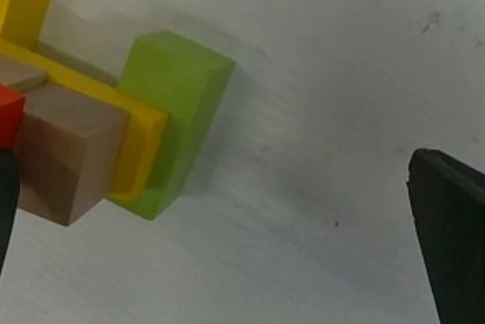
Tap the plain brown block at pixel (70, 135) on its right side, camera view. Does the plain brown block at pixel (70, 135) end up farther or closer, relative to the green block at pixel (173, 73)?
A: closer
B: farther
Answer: B
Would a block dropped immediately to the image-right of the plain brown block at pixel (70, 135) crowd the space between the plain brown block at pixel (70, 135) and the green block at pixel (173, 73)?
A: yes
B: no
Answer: A
